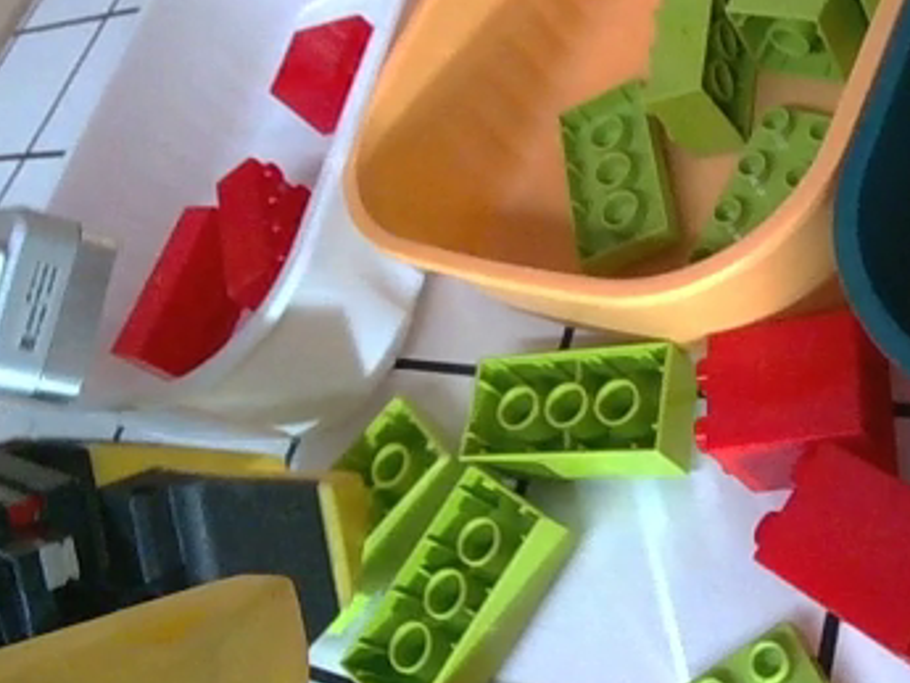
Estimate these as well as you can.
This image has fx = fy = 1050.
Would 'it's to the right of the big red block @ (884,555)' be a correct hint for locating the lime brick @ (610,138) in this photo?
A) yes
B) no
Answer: B) no
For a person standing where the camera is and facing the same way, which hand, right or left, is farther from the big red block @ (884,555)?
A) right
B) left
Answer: B) left
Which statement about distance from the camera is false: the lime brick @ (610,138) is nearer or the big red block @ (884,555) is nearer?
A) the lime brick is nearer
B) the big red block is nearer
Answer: A) the lime brick is nearer
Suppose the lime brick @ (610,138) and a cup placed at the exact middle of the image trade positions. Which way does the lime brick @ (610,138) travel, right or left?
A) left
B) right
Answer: A) left
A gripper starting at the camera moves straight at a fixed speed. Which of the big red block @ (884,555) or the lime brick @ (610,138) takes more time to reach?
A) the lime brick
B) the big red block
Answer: A) the lime brick
